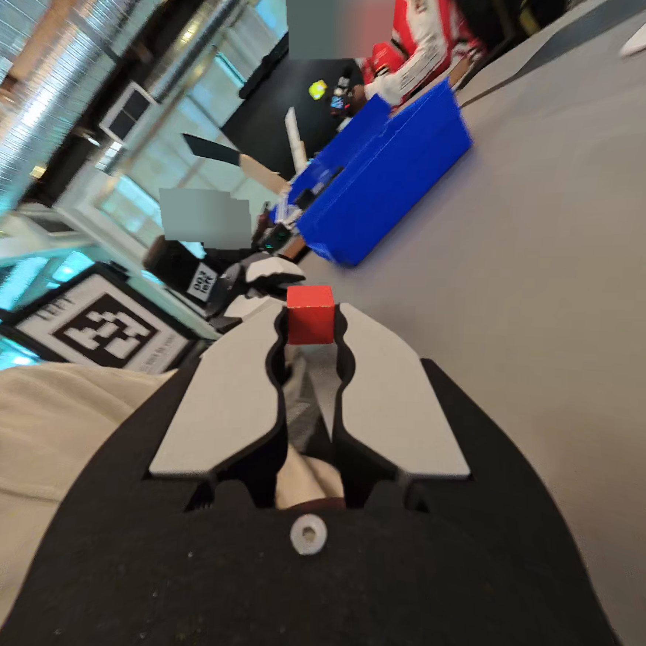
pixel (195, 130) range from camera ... 458 cm
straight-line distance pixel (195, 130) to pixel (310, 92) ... 209 cm
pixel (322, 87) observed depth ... 358 cm
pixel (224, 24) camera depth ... 387 cm
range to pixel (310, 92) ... 358 cm
